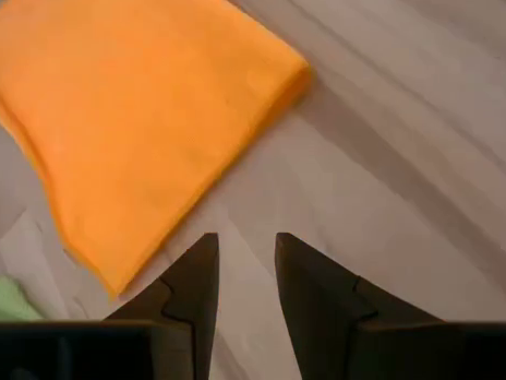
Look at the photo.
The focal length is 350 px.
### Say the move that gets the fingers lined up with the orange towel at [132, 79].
About 7.4cm left and 3.7cm up.

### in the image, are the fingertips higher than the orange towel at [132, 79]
No.

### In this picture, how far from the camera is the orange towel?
Somewhere near 26.4cm.

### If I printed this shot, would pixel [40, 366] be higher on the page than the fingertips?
No.

